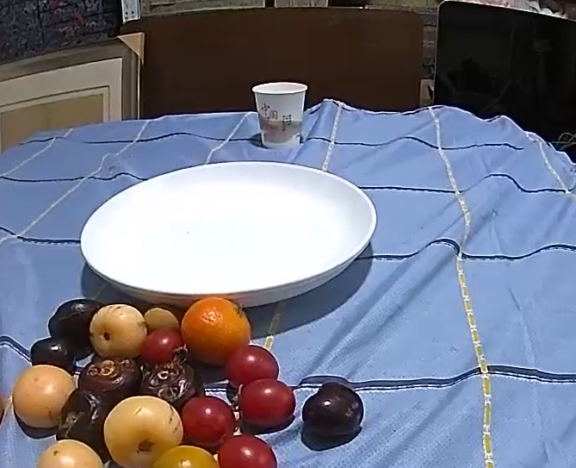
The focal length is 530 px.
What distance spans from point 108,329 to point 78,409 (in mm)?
70

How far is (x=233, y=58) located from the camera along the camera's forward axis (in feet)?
4.979

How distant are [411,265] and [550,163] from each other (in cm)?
36.6

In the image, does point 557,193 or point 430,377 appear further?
point 557,193

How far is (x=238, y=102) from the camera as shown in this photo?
1.558m

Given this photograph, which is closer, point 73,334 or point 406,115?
point 73,334

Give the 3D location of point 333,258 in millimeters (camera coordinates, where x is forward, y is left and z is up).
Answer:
(440, -38, -20)

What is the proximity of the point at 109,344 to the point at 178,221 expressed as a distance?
19.8 centimetres

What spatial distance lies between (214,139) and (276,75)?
82.0cm

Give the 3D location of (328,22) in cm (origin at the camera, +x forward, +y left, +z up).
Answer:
(146.0, -10.6, 62.0)

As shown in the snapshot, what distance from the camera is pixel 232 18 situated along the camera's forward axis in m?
1.485

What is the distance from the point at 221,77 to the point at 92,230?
1180 millimetres

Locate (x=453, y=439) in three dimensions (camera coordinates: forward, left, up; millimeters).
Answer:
(270, -93, -113)

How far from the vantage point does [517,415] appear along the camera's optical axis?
0.282 meters

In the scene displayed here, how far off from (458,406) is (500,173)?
386 mm

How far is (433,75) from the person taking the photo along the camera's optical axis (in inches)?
58.52

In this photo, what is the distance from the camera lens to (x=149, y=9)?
1.533m

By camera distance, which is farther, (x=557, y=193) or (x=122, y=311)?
(x=557, y=193)

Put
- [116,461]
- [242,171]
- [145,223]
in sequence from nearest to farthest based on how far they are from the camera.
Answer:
[116,461] → [145,223] → [242,171]

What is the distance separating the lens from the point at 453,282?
16.57 inches

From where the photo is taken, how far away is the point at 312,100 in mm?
1535

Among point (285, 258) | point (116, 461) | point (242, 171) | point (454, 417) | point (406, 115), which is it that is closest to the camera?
point (116, 461)

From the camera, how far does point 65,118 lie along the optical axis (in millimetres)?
1543
